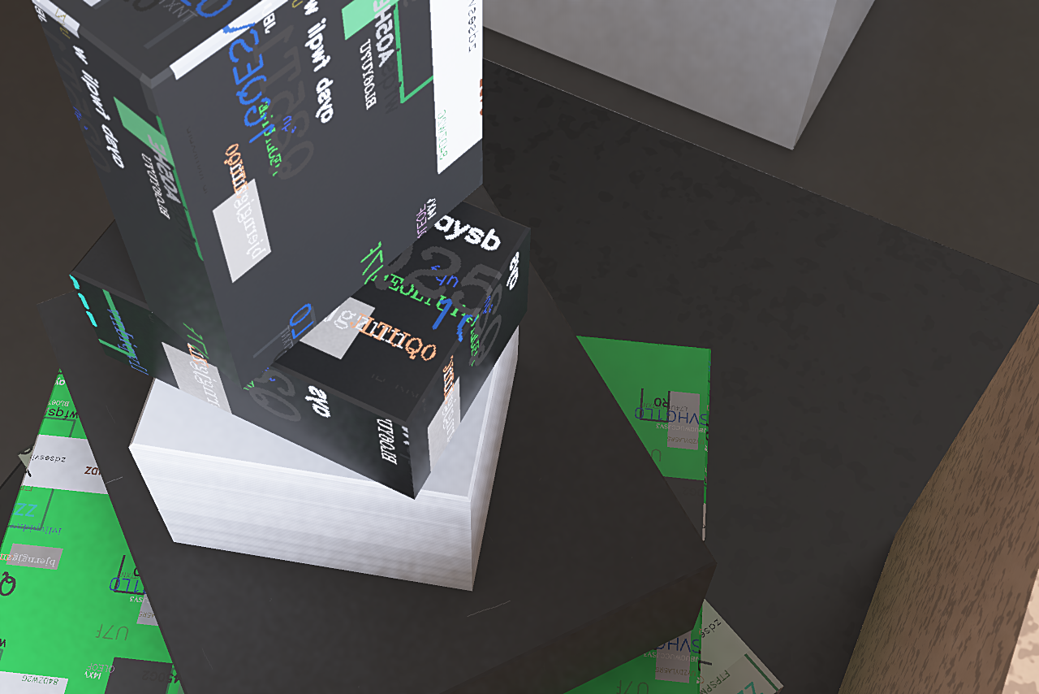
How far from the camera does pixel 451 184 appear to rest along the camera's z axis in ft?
0.941

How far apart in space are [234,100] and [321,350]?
0.074 metres

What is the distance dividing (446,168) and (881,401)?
0.818 ft

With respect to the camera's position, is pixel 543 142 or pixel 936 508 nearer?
pixel 936 508

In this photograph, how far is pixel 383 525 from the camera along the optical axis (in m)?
0.314

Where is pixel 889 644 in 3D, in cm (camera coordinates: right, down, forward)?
(9.5, 7.6, 34.8)

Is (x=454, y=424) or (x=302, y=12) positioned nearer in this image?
(x=302, y=12)

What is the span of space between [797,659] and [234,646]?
186mm

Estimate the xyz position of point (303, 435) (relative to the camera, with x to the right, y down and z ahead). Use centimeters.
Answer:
(-4.7, 1.9, 29.5)

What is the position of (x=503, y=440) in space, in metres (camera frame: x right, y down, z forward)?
(-0.004, 0.025, 0.364)

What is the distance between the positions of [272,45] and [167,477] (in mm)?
133

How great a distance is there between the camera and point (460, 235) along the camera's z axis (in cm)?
29.1

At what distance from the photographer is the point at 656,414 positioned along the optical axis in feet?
1.396

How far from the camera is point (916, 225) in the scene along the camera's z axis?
5.472 ft

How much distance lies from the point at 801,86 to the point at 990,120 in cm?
30.3

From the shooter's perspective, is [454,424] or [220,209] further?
[454,424]

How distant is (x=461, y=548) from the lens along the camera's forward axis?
31.8cm

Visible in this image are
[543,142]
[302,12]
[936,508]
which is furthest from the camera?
[543,142]

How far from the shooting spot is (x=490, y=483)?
1.138 feet

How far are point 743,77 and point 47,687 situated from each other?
4.654 feet

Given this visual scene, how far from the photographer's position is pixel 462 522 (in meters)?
0.306

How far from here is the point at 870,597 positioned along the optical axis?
0.438m

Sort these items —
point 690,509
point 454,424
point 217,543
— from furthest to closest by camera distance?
point 690,509 > point 217,543 > point 454,424
